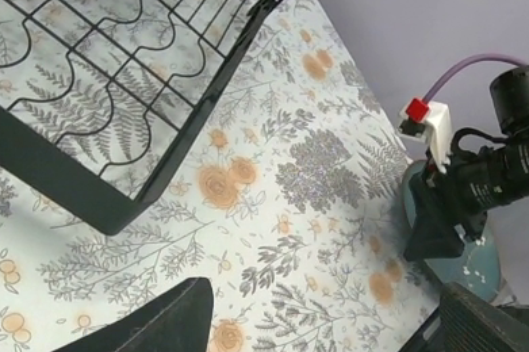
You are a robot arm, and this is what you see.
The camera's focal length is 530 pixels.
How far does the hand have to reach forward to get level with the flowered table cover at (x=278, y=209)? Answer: 27.3 centimetres
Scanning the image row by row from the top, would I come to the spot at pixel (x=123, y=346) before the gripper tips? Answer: no
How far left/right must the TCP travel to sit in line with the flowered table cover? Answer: 4.9 centimetres left
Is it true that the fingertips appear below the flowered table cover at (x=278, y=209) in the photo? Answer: yes
